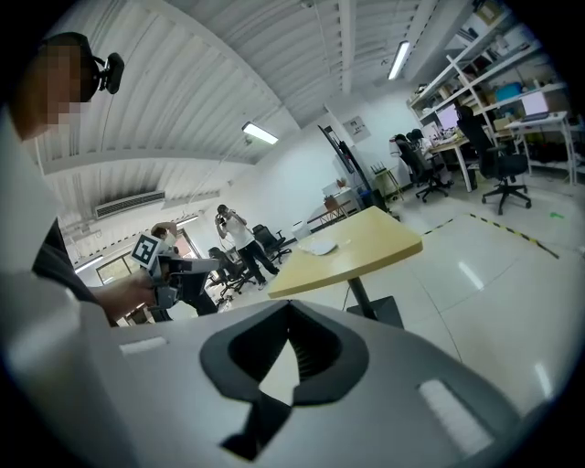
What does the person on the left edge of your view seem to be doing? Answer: They seem to be operating a hand-held device with a black-and-white square marker on it.
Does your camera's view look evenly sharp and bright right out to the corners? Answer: No, the wide-angle view is distorted and slightly soft, and its corners fade to black.
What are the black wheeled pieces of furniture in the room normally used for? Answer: Sitting on at a desk
how far past the surface at [400, 263] is the surface at [280, 256], depth-wise
Give it in feet. Answer: 7.8 feet.
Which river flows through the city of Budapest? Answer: The Danube
Quick one: how much further out is the spot at pixel [320, 248] than the distant table at pixel [375, 240]? Give it in feet. Answer: 0.6 feet.
